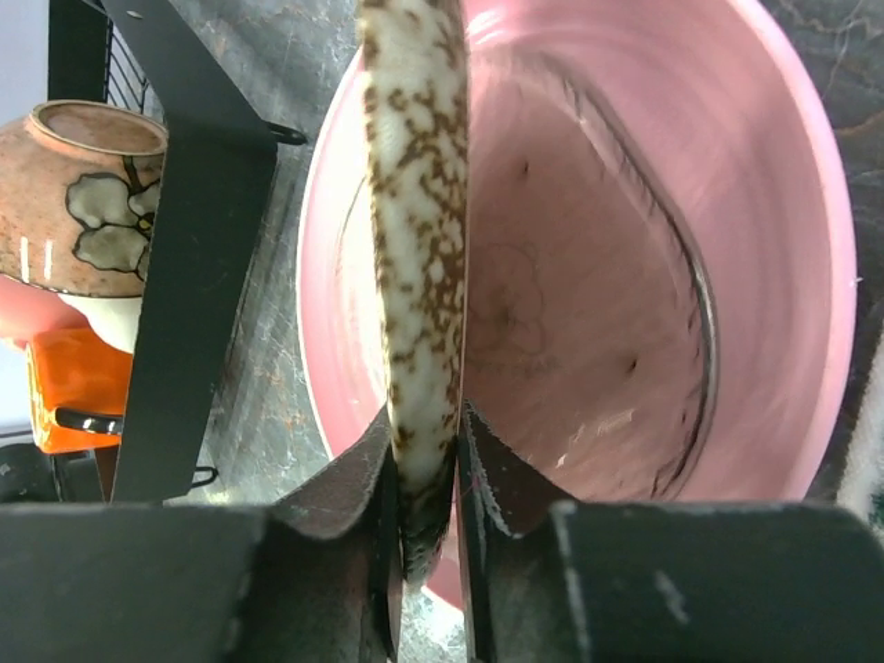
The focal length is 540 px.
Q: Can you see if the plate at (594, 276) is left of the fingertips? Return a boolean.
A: false
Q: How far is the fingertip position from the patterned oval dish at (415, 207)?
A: roughly 8.1 cm
